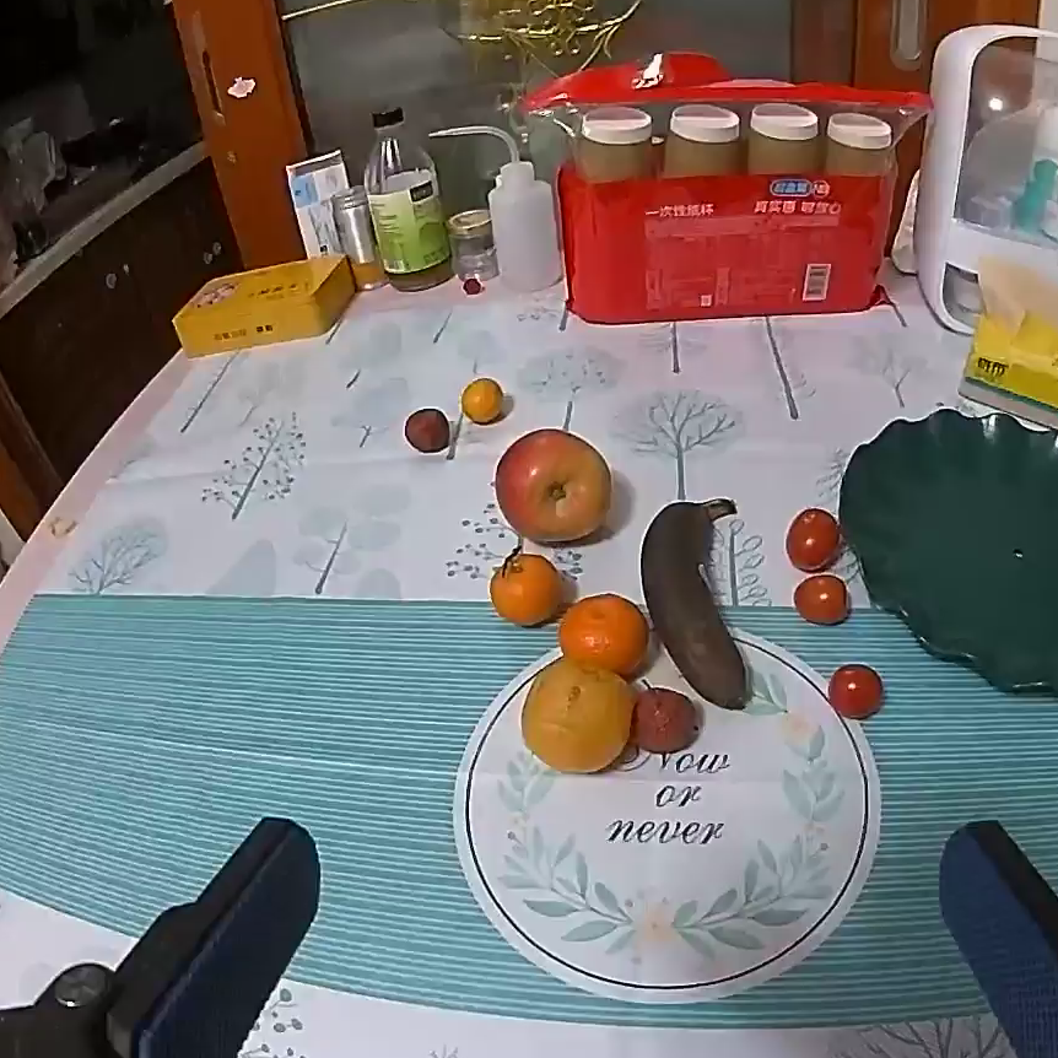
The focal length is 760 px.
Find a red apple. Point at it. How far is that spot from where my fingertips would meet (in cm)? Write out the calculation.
Where the fingertips would meet: pixel (619, 811), depth ≈ 13.1 cm
Red apple: pixel (555, 484), depth ≈ 42.7 cm
Forward = object depth − fingertip depth = 42.7 − 13.1 = 29.6 cm
Right of the fingertips ≈ -3.7 cm
Down from the fingertips ≈ -11.0 cm
Distance = √(forward² + right² + down²) = √(29.6² + (-3.7)² + (-11.0)²) = 31.8 cm
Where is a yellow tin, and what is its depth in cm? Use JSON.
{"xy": [266, 306], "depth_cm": 65.6}
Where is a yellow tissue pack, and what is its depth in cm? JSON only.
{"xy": [1043, 373], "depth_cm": 50.0}
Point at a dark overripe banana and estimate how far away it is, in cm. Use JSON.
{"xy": [690, 603], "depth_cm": 39.2}
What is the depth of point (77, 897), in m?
0.32
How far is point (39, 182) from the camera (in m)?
1.10
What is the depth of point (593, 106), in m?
0.48
